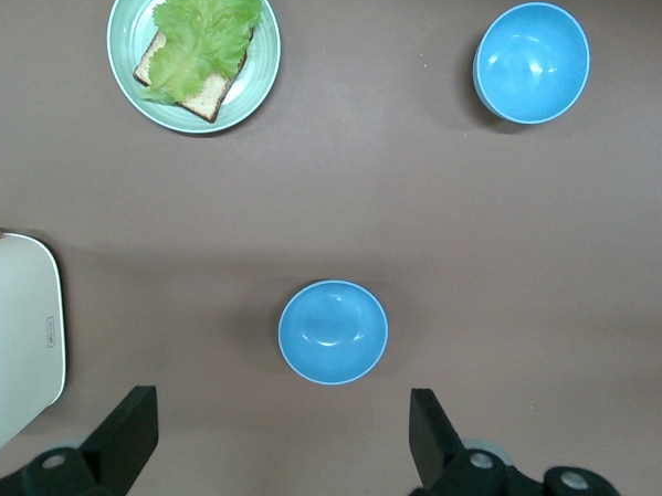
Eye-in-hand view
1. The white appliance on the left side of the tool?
Yep.
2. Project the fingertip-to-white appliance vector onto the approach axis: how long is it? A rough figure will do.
Still 27 cm.
